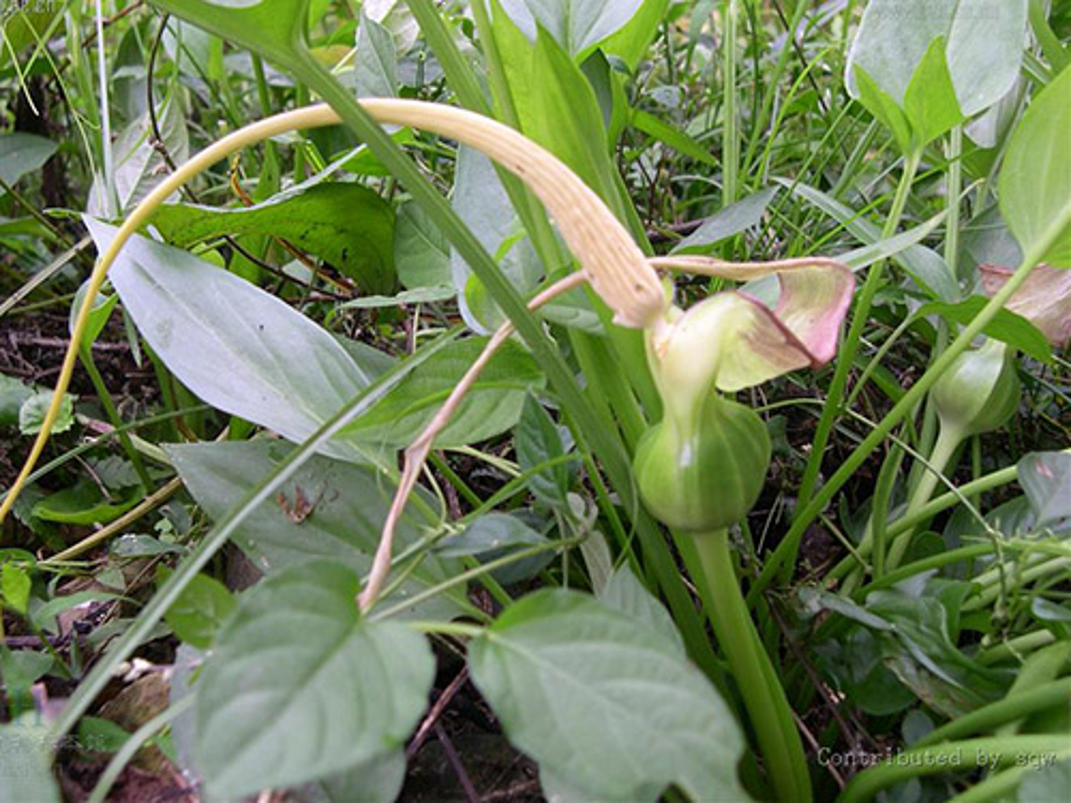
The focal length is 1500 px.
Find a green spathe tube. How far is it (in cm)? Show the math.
Pixel: (703, 465)
Opposite edges: (650, 510), (759, 418)
Apparent size = sqrt((759 - 650)^2 + (510 - 418)^2) = 143 px
Physical size: about 1.8 cm
Distance = focal length * physical size / apparent size = 1500 * 1.8 / 143 = 18.9 cm
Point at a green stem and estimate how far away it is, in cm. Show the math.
Pixel: (855, 335)
Opposite edges: (804, 502), (915, 155)
Apparent size = sqrt((915 - 804)^2 + (502 - 155)^2) = 364 px
Physical size: about 5.8 cm
Distance = focal length * physical size / apparent size = 1500 * 5.8 / 364 = 23.9 cm
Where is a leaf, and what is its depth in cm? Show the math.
Pixel: (309, 512)
Opposite edges: (166, 448), (463, 592)
Apparent size = sqrt((463 - 166)^2 + (592 - 448)^2) = 330 px
Physical size: about 4.9 cm
Distance = focal length * physical size / apparent size = 1500 * 4.9 / 330 = 22.3 cm
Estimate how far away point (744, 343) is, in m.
0.183
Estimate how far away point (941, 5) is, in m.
0.245
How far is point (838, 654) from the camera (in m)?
0.224
